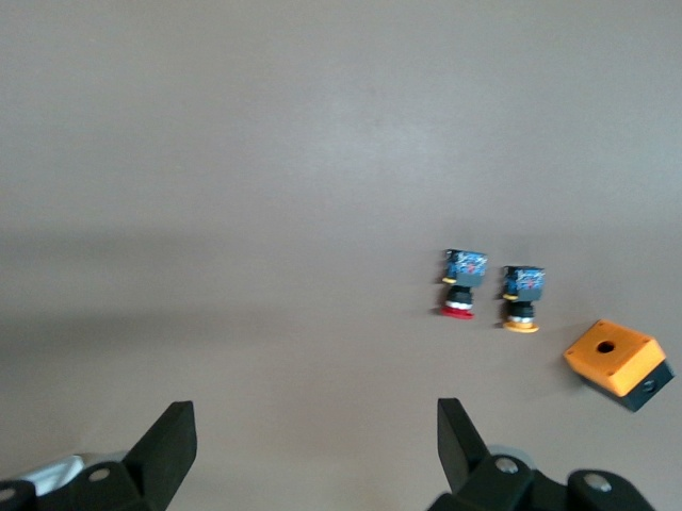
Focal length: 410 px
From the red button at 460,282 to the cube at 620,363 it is 21.4 cm.
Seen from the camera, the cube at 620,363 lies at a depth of 47.4 cm.
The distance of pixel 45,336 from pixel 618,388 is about 61.5 cm.
